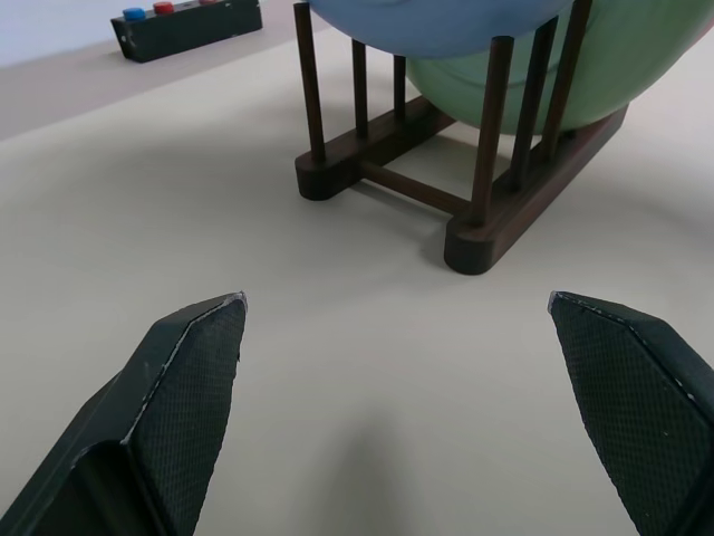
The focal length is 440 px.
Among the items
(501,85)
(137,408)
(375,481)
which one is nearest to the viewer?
(137,408)

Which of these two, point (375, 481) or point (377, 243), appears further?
point (377, 243)

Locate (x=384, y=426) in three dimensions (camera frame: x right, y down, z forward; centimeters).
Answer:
(0.8, 5.0, 14.2)

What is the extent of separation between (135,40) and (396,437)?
1.623 ft

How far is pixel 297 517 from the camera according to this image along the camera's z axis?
12.0 centimetres

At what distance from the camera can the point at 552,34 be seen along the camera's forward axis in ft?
0.569

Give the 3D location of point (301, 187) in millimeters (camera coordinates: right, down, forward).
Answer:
(-32, -47, 251)

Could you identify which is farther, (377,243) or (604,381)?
(377,243)

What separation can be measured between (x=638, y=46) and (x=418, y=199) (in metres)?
0.120

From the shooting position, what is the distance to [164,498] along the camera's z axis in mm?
62

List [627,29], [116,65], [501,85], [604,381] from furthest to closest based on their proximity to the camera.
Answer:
[116,65]
[627,29]
[501,85]
[604,381]

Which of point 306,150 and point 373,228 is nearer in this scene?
point 373,228

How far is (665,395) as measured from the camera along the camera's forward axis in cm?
6.4

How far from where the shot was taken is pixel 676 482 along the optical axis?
62 millimetres

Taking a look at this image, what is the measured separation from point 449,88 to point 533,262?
0.411ft

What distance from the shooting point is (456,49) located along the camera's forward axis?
0.174 meters

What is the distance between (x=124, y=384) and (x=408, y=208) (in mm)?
196

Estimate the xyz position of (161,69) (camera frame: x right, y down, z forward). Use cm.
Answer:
(-20.2, -20.6, 44.8)

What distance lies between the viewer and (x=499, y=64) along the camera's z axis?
6.05 inches

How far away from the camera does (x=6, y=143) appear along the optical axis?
326 millimetres

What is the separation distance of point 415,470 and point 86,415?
98mm

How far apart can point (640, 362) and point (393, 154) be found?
0.232 meters

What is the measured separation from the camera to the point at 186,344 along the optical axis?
7.1 centimetres
